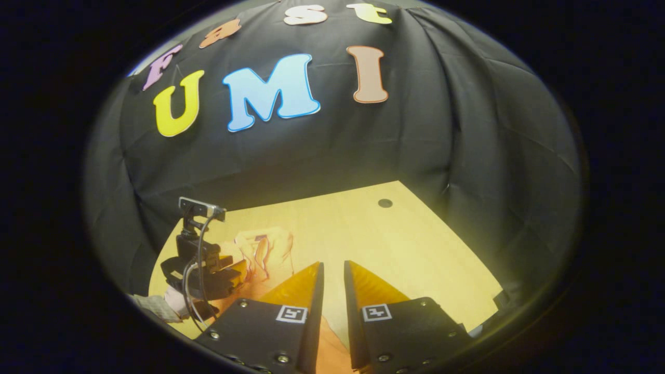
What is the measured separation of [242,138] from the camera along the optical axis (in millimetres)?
534

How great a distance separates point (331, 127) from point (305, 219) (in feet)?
1.294

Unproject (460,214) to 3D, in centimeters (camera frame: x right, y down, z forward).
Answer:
(59.5, 12.4, 60.6)

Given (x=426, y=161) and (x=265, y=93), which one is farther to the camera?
(x=426, y=161)

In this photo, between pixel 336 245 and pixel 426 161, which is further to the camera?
pixel 426 161

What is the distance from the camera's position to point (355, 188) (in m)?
0.724

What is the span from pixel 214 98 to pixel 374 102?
0.645 meters

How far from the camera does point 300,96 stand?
1.641 ft

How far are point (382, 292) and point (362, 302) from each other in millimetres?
18

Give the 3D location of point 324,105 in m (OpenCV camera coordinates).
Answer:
(-0.031, -0.354, 0.533)

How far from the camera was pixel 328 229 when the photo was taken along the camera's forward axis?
0.510 metres

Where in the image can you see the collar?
(259, 240)

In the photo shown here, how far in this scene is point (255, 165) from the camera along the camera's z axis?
0.594 meters

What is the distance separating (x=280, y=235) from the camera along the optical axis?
499 mm

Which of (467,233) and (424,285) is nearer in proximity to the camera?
(424,285)

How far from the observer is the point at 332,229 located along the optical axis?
510 millimetres

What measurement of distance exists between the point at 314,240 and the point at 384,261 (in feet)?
0.704

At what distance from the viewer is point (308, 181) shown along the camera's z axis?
0.672m
